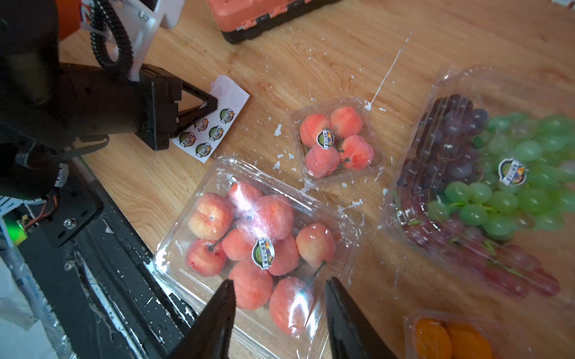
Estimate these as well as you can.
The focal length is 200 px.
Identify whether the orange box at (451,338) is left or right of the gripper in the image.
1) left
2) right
2)
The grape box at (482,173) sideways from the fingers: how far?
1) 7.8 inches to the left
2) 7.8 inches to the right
2)
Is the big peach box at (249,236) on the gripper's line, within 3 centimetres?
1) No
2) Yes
1)
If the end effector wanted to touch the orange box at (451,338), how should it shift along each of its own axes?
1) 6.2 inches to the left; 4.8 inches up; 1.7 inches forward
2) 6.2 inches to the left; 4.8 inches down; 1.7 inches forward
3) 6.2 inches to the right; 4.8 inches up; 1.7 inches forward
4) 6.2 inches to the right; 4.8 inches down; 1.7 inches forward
4)
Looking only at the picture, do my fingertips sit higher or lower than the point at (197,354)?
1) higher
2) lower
1)
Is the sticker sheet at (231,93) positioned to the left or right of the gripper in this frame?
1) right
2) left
2)
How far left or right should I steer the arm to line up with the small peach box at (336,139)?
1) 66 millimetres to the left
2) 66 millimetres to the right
2)
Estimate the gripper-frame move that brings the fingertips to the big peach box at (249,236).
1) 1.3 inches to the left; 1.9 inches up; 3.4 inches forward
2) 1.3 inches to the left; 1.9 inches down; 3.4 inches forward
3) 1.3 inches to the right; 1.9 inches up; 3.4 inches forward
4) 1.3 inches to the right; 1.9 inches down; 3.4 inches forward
2)
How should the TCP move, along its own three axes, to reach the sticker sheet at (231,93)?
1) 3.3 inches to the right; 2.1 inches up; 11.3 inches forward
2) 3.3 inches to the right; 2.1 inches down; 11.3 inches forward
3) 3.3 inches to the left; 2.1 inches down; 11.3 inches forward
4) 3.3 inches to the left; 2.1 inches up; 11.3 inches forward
4)
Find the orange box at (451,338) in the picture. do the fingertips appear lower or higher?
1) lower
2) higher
2)
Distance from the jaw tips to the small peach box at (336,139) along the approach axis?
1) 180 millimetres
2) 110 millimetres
1)
